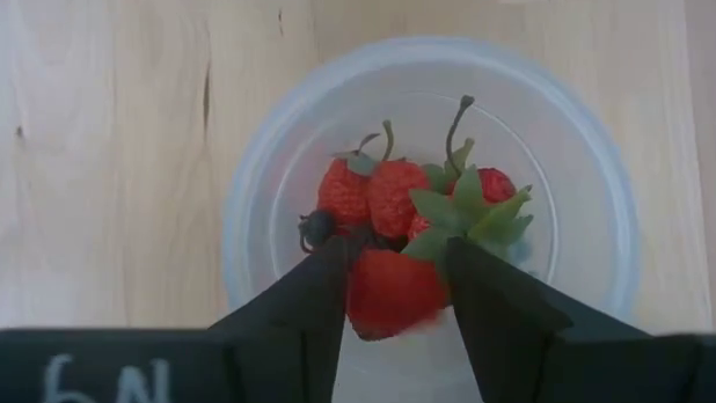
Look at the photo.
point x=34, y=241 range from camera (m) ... 0.169
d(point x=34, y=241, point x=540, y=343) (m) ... 0.207
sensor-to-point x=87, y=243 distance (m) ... 0.169
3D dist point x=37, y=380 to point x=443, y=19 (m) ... 0.192
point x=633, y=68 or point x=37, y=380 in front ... point x=37, y=380
